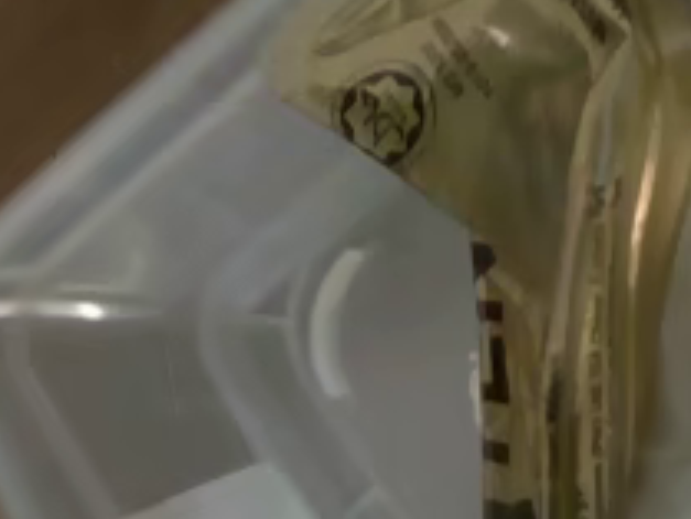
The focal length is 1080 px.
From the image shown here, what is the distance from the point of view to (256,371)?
290 millimetres

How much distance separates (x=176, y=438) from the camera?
0.805 feet

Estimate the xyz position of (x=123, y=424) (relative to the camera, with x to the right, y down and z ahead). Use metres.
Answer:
(-0.042, 0.032, 0.230)

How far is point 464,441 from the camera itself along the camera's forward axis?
27.3 cm

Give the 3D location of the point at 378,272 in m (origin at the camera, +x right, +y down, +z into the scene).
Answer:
(0.010, 0.003, 0.285)

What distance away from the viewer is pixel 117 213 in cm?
23.0

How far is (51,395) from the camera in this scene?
215mm

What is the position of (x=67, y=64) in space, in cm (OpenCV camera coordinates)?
(-7.8, -5.7, 32.9)

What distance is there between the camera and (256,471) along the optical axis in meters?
0.27

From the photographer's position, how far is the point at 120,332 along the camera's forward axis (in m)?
0.25

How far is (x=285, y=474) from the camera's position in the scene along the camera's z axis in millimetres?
276

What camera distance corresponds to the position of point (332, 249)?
0.29 m
